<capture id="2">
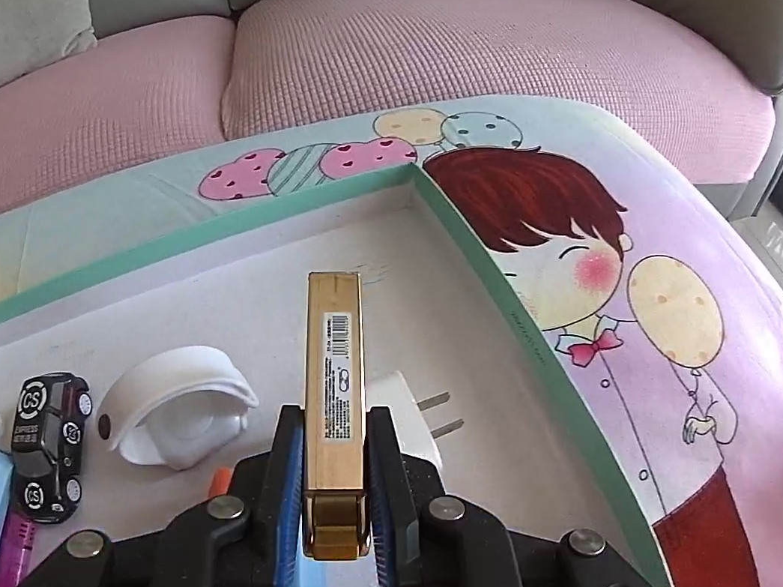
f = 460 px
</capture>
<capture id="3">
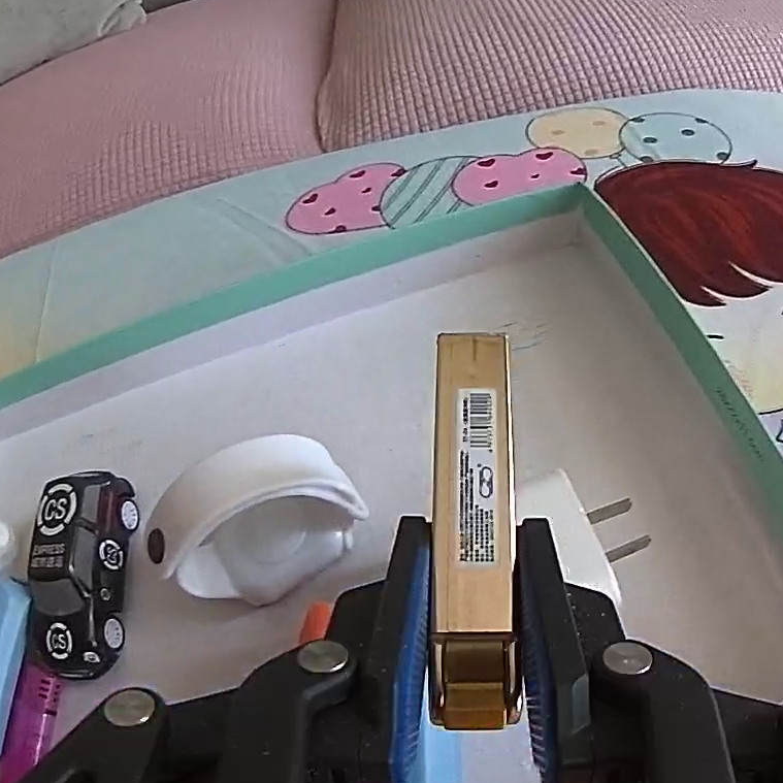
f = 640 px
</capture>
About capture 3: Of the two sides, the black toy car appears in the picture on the left.
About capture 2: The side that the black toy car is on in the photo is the left.
